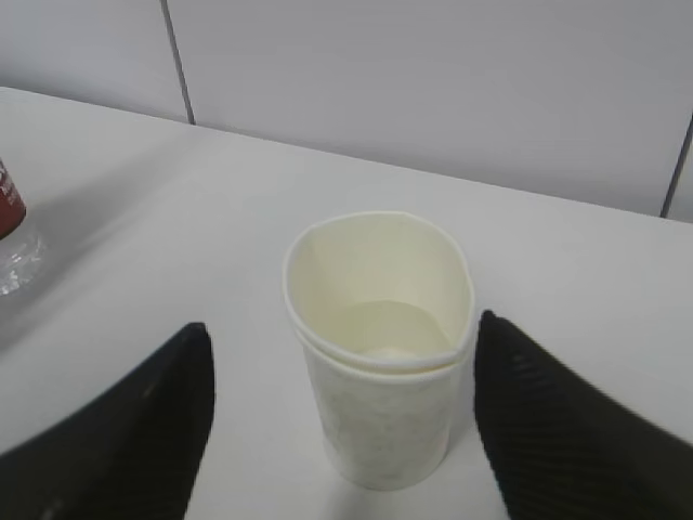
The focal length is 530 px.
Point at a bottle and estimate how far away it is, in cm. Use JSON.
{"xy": [23, 246], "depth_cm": 33.9}
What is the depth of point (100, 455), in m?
0.071
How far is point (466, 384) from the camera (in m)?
0.250
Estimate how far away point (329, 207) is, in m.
0.379
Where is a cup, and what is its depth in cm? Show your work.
Position in the image: (379, 291)
Edge pixels: (356, 213), (428, 473)
Size in the image = sqrt((428 - 356)^2 + (473 - 213)^2) = 270 px
Real size: about 10.7 cm
Depth = focal length * real size / size in the image = 530 * 10.7 / 270 = 21.0 cm
